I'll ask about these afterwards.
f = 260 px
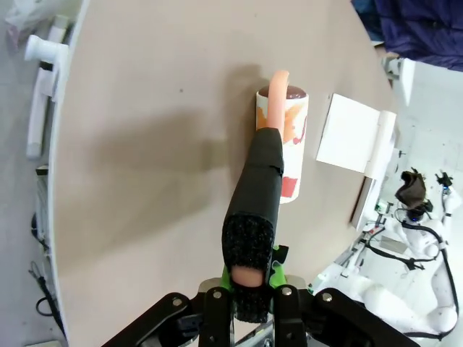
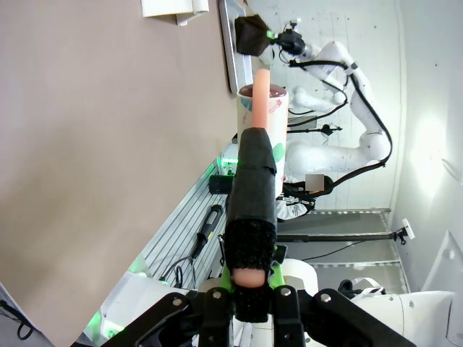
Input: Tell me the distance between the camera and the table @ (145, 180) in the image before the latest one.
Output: 17.0 cm
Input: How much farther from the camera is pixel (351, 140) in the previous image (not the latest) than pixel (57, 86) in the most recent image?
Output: 14.9 cm
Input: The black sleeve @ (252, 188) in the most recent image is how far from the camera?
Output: 10.3 cm
